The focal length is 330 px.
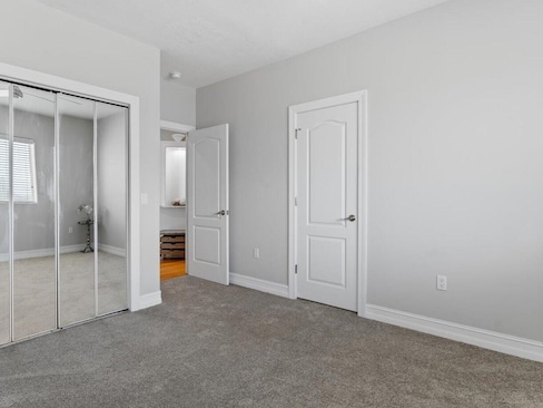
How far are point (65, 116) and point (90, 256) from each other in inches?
50.5

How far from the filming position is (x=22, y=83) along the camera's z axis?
2.64 meters

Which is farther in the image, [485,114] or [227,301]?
[227,301]

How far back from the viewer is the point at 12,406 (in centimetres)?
188

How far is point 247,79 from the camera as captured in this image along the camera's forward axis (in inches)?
167

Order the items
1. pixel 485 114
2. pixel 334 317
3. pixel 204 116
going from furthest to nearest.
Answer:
pixel 204 116 > pixel 334 317 > pixel 485 114

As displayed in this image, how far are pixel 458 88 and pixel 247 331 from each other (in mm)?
2691

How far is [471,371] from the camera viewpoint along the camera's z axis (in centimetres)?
228

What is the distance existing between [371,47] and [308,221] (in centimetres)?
185

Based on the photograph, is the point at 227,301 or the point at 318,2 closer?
the point at 318,2

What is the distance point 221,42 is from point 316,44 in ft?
3.23

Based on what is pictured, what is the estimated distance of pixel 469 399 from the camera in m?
1.97

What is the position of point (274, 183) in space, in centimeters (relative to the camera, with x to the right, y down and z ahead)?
(3, -25, 400)

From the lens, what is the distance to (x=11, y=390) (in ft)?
6.66

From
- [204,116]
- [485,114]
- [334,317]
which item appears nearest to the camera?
[485,114]

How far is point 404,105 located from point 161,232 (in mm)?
4894

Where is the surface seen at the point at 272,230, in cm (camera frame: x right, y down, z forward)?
(1, 31, 405)

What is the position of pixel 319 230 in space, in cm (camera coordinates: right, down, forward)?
(52, 28, 359)

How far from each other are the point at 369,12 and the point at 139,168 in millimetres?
2602

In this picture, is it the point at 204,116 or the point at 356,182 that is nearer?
the point at 356,182

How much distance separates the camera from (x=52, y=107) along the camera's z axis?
9.28 ft

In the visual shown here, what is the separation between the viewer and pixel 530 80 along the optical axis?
2.41m

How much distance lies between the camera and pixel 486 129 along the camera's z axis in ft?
8.51
